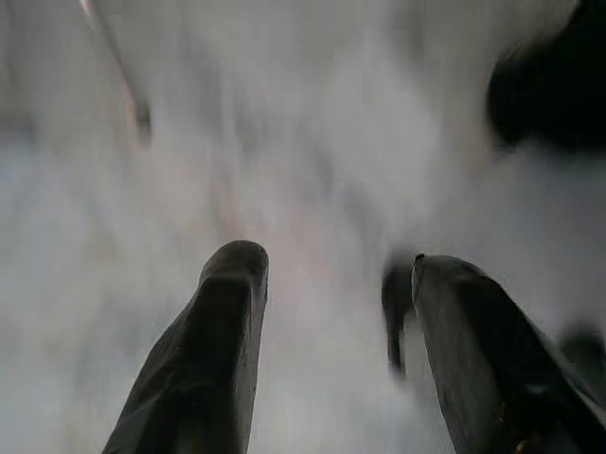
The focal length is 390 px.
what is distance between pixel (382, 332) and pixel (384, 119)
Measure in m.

0.355 m.

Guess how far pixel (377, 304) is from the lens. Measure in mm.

633 mm.

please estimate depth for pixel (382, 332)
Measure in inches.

24.8 in.

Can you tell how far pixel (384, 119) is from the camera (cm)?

65.3 cm.

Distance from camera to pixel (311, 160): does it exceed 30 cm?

Yes.

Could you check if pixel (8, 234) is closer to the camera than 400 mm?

No.

